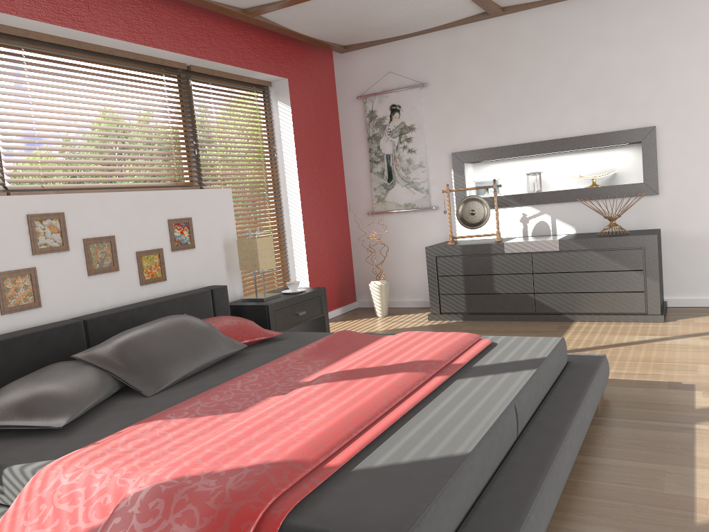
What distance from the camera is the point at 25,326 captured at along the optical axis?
296 centimetres

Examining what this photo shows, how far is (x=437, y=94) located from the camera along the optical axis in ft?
17.6

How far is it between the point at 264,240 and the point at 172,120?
1089mm

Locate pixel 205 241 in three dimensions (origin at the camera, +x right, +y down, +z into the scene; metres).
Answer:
(-0.99, -0.16, 4.07)

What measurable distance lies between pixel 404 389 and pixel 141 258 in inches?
82.1

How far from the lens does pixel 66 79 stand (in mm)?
3586

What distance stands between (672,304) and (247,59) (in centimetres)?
374

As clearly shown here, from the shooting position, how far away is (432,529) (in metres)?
1.38

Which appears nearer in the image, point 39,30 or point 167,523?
point 167,523

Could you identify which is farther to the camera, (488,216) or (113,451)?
(488,216)

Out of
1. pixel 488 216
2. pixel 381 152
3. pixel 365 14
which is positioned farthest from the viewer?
pixel 381 152

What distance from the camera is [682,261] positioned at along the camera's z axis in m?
4.62

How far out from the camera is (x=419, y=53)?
5393mm

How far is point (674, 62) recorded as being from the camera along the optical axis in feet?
14.7

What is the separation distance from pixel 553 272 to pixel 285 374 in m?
3.16

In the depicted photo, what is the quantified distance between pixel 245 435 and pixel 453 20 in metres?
4.07

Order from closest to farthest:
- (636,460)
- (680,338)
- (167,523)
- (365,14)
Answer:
(167,523), (636,460), (680,338), (365,14)

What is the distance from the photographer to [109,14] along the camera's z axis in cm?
357

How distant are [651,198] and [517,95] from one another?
1.33 metres

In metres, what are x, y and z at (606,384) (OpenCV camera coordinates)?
(1.16, 0.55, 2.84)

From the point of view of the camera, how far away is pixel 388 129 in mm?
5608

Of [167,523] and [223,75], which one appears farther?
[223,75]

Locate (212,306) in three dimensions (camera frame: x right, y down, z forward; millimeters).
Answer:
(-888, 253, 3831)
